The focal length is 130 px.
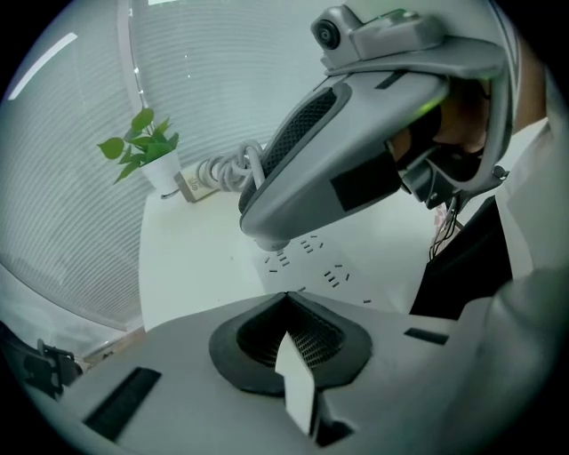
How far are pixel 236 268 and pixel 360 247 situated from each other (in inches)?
6.61

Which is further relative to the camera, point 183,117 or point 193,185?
point 183,117

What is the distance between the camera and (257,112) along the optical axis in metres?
0.429

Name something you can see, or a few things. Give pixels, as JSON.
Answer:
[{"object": "white power strip", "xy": [311, 262]}]

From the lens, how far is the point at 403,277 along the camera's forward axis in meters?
0.134

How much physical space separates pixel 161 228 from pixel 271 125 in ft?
1.805

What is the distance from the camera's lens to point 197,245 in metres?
0.186

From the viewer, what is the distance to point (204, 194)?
253 millimetres

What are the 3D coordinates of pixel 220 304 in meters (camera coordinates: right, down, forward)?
(-0.073, 0.089, 0.131)

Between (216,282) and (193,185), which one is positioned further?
(193,185)

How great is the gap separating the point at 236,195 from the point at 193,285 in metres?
0.183

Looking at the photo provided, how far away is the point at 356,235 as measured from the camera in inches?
7.30

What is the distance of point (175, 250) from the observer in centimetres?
18.0

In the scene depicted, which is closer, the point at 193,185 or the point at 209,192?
the point at 193,185

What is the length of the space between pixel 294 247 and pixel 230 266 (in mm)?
87

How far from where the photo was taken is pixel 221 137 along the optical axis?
0.416m

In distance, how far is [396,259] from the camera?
152 mm

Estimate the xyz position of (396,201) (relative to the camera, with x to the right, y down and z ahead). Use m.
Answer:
(0.233, -0.054, 0.234)
